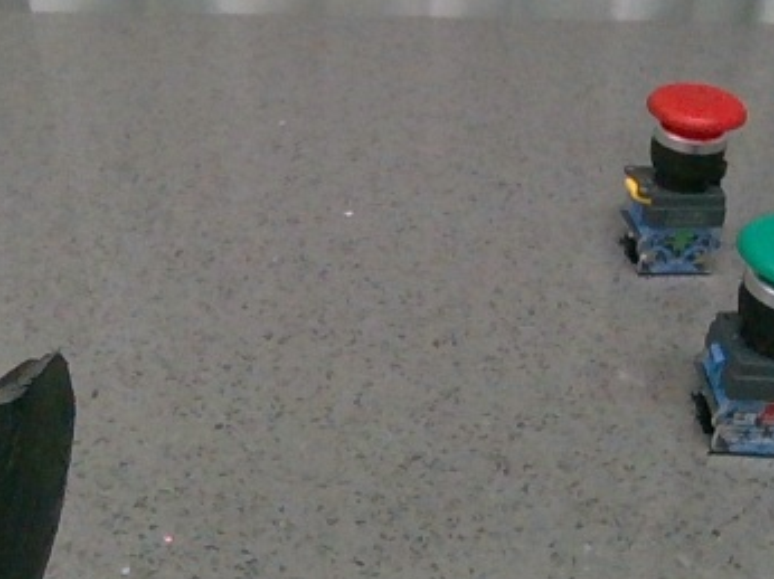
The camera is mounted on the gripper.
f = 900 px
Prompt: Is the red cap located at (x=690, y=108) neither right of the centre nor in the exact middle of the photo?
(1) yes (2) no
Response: (2) no

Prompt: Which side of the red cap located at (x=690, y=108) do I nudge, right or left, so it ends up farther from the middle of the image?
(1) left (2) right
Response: (1) left

